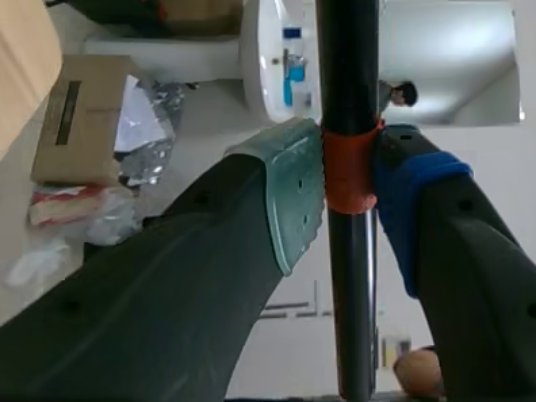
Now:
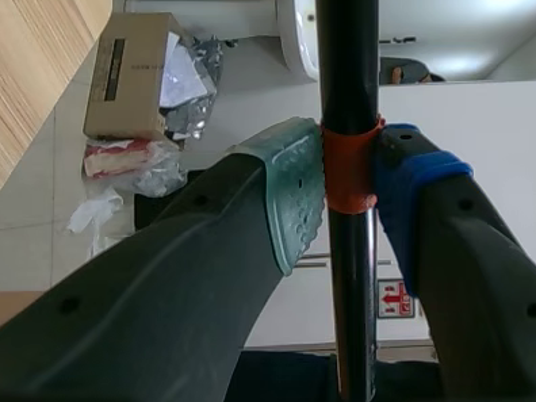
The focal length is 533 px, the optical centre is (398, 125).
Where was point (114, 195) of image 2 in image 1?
[61, 245]
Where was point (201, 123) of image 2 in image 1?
[158, 169]
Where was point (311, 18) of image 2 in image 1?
[276, 59]
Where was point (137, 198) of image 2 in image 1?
[86, 247]
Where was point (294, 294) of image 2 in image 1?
[253, 346]
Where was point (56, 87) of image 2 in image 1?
out of view
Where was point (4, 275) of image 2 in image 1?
out of view
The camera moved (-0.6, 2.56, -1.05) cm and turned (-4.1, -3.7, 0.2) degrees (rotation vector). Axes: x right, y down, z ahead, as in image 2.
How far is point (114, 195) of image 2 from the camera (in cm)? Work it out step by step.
In image 1: (61, 245)
Lens distortion: too large to triangulate
Estimated depth ≈ 185.6 cm
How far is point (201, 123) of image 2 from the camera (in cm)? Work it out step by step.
In image 1: (158, 169)
Lens distortion: small
Without the rotation = (158, 169) rotated by (4.1, 3.7, -0.2) degrees = (199, 131)
Parallax in y = 131 - 123 = 8 px, too small to triangulate
Estimated depth ≈ 200.0 cm
